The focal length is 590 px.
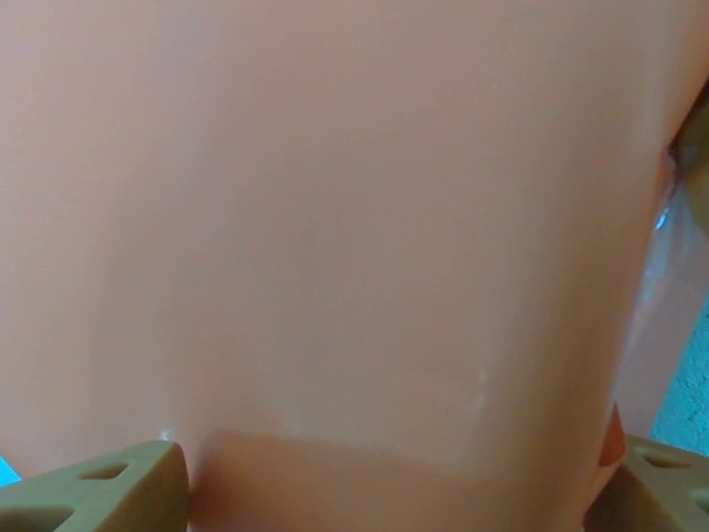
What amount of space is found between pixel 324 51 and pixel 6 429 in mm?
100

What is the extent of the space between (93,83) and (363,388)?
0.087 m

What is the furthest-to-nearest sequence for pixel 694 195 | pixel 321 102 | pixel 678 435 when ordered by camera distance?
pixel 678 435
pixel 321 102
pixel 694 195

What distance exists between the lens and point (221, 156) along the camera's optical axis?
0.099m

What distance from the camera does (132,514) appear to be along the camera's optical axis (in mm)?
77

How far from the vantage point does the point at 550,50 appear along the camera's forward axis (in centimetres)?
7.3

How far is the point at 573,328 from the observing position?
2.74 inches

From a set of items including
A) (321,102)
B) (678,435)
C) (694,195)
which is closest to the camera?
(694,195)

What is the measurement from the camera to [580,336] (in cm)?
7.0

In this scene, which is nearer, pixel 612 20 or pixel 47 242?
pixel 612 20

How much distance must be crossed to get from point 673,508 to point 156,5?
119 millimetres

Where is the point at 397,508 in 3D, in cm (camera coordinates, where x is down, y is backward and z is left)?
(3.1, -7.5, -0.6)

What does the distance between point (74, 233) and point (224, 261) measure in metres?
0.042

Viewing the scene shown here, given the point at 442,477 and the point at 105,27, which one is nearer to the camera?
the point at 442,477

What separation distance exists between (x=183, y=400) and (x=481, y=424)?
0.051m

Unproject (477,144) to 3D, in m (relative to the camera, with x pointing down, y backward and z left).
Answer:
(-0.016, -0.076, -0.016)

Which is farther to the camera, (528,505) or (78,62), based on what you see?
(78,62)

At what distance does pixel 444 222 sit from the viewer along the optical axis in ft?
0.253

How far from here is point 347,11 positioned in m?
0.089

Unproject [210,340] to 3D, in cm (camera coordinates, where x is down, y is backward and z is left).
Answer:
(1.2, -9.6, 2.3)

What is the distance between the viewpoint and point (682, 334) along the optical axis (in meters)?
0.119

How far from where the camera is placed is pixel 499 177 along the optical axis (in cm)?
7.4

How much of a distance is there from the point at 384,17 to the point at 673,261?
8.1 centimetres
